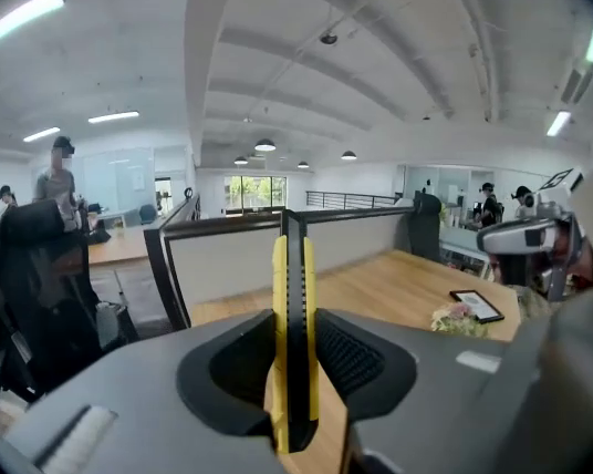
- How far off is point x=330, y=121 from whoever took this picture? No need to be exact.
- ~5.2m
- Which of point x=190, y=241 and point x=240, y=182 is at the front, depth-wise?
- point x=190, y=241
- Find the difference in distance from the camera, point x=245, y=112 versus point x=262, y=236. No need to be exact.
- ~3.8m
